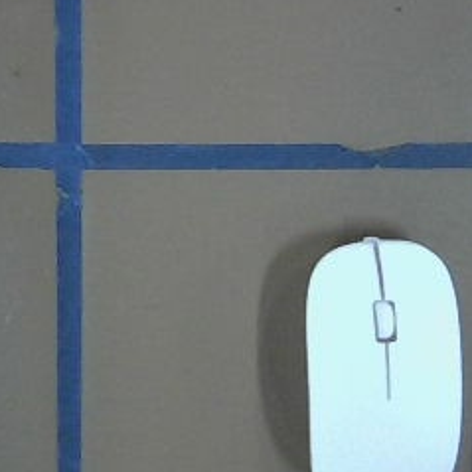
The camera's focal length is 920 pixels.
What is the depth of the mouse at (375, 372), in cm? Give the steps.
Physical size ≈ 5.7 cm
Edges: (309, 372), (461, 372)
Size in pixels = 461 - 309 = 152 px
Distance = focal length · physical size / size in pixels = 920 · 5.7 / 152 = 34.5 cm
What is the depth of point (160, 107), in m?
0.343
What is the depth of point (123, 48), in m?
0.338
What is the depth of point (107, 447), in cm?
37.4
